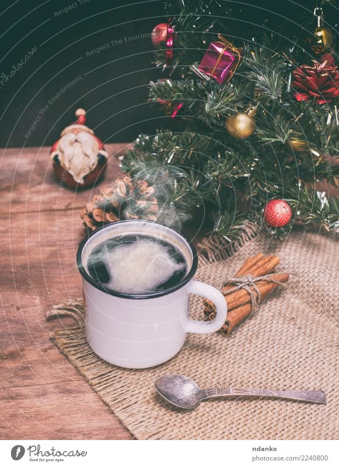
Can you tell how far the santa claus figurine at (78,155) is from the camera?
74.3 cm.
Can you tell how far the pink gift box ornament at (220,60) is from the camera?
59.8 cm.
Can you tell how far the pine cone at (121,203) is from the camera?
67.4 cm.
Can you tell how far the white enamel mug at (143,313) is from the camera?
53.0 cm.
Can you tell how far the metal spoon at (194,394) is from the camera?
54.8 cm.
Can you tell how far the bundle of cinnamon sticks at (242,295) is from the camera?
60.6 cm.
